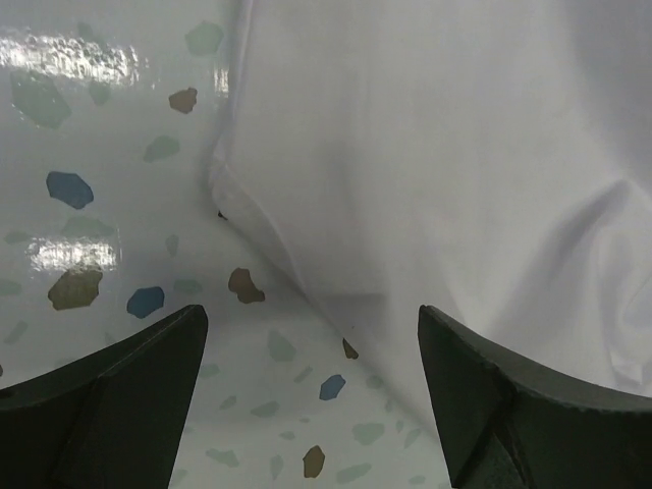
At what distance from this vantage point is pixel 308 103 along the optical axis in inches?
6.44

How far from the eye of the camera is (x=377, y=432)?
0.221 m

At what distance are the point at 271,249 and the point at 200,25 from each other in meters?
0.090

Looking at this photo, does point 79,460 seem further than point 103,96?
No

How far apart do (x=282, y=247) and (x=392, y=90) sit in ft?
0.276

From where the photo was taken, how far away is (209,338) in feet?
0.575

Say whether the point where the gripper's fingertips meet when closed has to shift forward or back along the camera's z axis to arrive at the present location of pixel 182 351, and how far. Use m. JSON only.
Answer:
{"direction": "back", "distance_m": 0.025}

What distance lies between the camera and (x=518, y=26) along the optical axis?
7.30 inches

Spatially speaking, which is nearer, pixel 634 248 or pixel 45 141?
pixel 45 141

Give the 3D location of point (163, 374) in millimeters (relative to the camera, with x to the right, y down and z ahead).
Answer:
(-47, 35, 109)

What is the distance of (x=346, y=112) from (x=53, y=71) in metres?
0.107

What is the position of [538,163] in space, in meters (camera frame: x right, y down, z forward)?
(0.109, -0.045, 0.209)

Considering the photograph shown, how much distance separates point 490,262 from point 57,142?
0.669ft

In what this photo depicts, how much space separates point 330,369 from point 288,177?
0.098 m

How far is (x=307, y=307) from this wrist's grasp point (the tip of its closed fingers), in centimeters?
3.9

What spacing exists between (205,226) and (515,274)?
0.170 m

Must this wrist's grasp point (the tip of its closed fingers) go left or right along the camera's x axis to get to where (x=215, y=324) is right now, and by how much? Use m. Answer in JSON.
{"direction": "left", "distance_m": 0.043}

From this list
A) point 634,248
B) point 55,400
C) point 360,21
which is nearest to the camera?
point 55,400

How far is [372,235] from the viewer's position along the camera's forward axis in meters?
0.189

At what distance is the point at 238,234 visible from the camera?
16.8 centimetres

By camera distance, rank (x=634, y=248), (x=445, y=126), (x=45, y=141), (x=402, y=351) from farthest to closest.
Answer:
(x=634, y=248), (x=402, y=351), (x=445, y=126), (x=45, y=141)

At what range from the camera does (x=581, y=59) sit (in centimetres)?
20.2

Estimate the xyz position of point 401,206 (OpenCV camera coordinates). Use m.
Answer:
(0.033, -0.020, 0.190)

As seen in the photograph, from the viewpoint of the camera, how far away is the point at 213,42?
0.481 ft

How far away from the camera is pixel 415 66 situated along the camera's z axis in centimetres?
17.4

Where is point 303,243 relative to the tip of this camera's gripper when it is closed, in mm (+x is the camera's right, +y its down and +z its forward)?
(-5, -26, 30)
